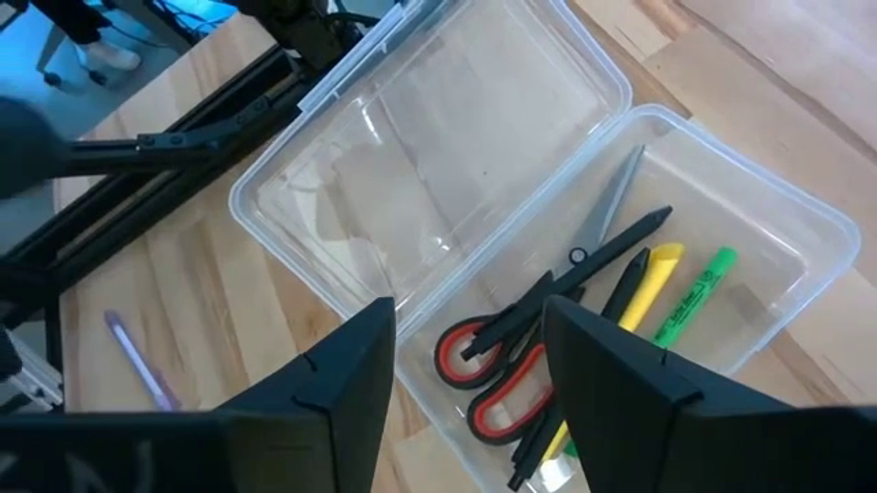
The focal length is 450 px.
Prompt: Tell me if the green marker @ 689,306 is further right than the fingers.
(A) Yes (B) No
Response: (A) Yes

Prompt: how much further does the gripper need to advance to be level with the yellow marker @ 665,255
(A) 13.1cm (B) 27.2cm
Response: (A) 13.1cm

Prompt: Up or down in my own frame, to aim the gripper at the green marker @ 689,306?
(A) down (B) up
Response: (A) down

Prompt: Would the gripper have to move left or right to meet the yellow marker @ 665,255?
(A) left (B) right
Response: (B) right

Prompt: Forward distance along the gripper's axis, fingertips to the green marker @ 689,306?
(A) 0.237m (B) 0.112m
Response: (B) 0.112m

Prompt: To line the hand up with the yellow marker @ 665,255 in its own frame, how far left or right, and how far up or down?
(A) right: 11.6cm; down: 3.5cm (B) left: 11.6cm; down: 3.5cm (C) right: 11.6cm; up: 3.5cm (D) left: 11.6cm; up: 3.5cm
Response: (A) right: 11.6cm; down: 3.5cm

